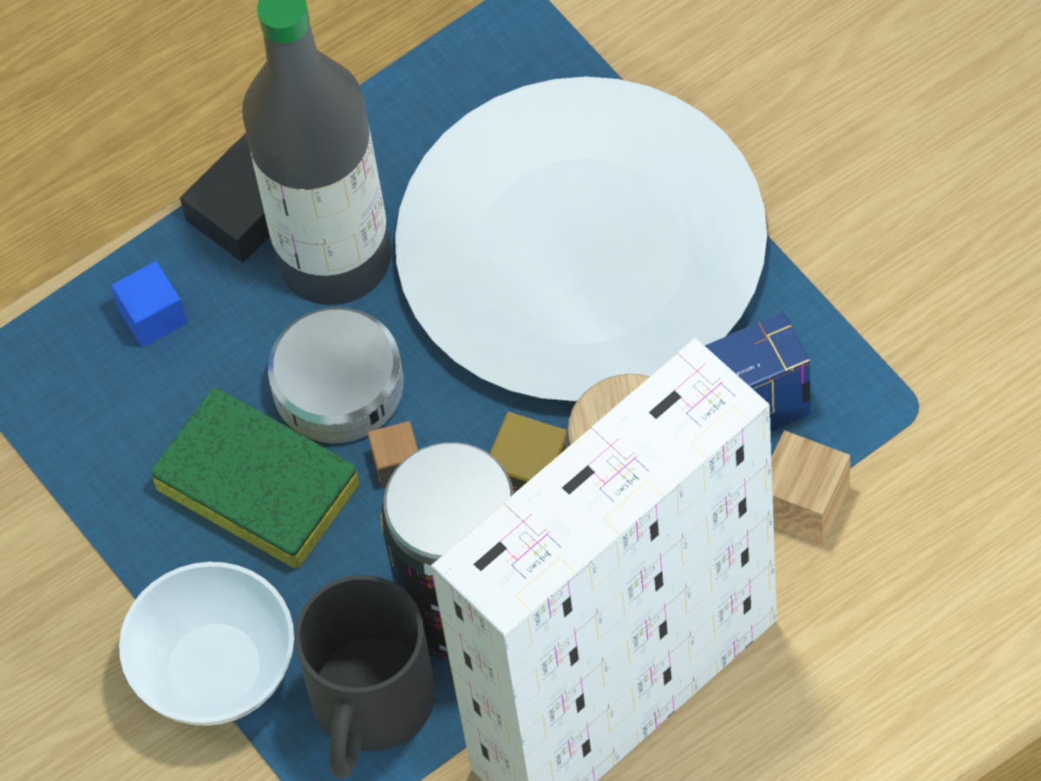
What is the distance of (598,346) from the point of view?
9.322 feet

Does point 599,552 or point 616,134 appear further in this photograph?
point 616,134

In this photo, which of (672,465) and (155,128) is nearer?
(672,465)

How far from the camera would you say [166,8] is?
3916mm

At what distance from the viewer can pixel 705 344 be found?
9.245 ft

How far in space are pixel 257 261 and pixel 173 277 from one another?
5.6cm

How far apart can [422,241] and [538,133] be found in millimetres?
112

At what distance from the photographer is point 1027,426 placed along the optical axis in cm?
280.2

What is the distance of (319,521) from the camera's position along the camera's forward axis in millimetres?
2778

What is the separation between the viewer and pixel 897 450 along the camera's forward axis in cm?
280.0

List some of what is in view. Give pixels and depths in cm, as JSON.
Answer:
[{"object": "block", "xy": [808, 486], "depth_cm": 274.1}, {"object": "box", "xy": [614, 578], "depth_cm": 249.7}]

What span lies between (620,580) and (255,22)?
1.49 meters

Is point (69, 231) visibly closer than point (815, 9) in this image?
No

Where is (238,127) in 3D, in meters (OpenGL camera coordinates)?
(-0.246, 0.230, -3.853)

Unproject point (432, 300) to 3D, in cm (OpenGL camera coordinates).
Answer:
(-5.7, 5.8, -285.1)

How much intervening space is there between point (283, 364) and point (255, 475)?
0.08m

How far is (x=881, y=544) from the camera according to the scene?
2.77 metres

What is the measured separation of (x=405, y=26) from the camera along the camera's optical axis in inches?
153.15
